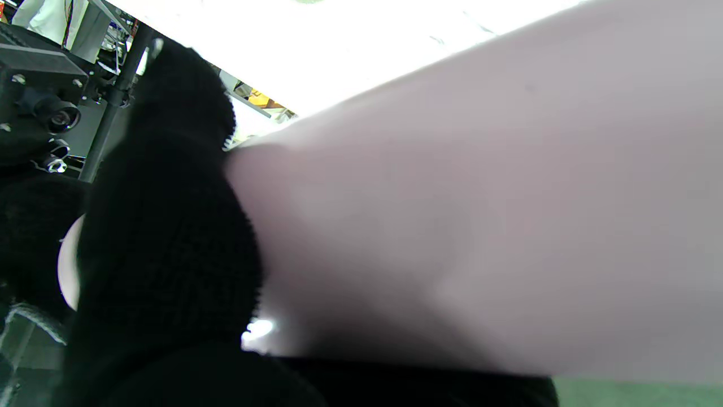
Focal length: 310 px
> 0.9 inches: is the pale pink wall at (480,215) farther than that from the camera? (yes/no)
yes
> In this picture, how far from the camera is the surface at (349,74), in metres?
0.44
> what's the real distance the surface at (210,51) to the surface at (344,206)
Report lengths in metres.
0.77
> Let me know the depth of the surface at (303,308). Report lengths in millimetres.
67
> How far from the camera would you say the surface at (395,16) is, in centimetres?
26
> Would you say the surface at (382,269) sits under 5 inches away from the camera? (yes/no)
yes
